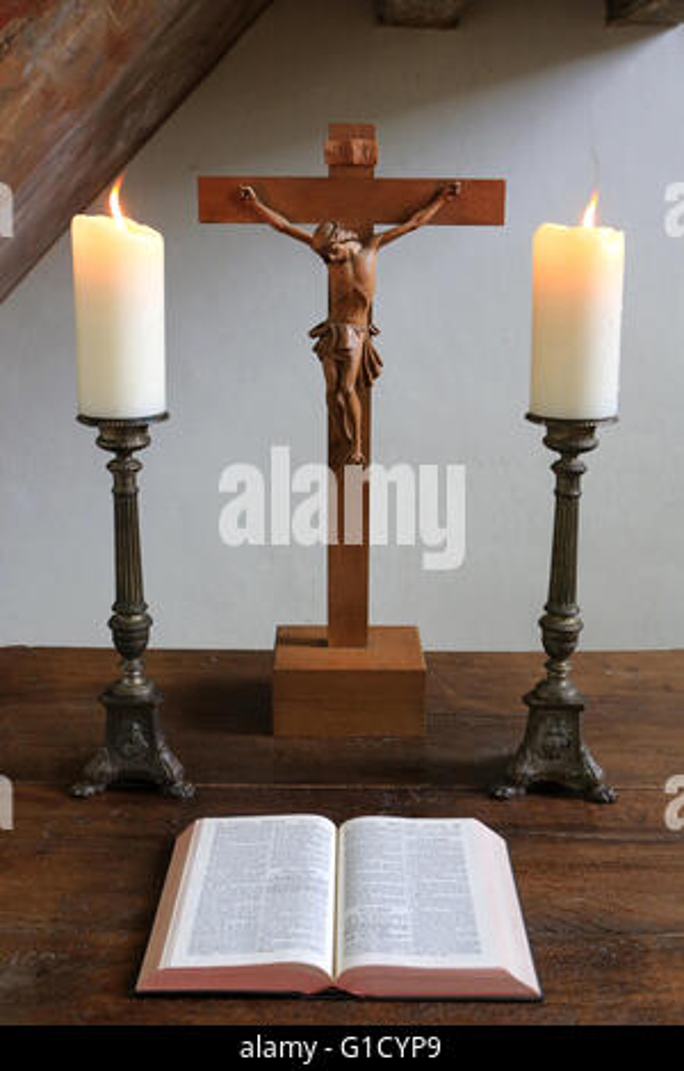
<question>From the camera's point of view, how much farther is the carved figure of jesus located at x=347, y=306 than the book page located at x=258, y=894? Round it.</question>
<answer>The carved figure of jesus located at x=347, y=306 is farther by 28 centimetres.</answer>
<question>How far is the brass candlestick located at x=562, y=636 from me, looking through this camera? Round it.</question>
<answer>Maybe 152 centimetres.</answer>
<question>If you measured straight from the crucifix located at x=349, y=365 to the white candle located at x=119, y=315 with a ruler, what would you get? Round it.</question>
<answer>It's about 24 centimetres.</answer>
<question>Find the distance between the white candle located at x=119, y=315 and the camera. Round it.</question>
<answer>The white candle located at x=119, y=315 sits about 148 centimetres away.</answer>
